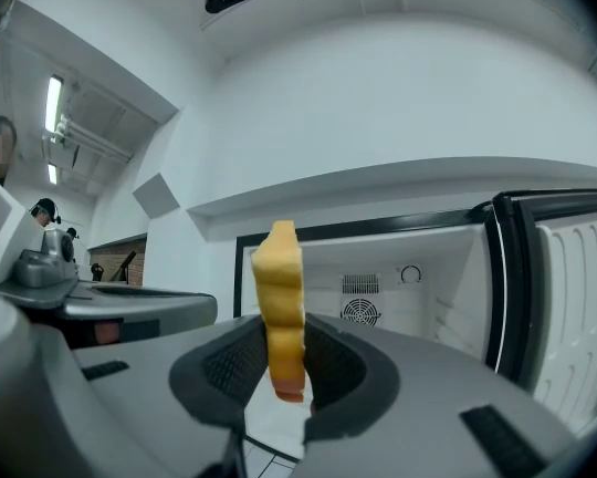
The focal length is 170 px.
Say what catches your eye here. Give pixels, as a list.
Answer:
- slice [278, 286]

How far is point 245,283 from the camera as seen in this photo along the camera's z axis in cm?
29.3

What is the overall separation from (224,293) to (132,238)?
47.27 inches

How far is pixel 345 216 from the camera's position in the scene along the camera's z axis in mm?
608

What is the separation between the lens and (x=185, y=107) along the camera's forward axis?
67.8 centimetres

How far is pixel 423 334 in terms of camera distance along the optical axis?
0.985 feet

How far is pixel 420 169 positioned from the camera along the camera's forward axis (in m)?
0.452

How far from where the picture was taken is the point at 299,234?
0.833 ft

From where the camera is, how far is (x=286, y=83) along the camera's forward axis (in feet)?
2.128

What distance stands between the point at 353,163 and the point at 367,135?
0.117 metres

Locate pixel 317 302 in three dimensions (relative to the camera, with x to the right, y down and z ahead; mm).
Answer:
(52, 167, 422)

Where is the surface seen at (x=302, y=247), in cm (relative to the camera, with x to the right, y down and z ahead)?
(0.6, 1.3, 25.3)

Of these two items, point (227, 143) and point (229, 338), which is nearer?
point (229, 338)

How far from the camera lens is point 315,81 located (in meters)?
0.587

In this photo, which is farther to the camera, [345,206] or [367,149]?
[345,206]

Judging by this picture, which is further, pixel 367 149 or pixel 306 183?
pixel 306 183

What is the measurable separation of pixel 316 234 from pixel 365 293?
0.778 ft

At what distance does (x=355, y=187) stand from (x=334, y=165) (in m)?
0.144
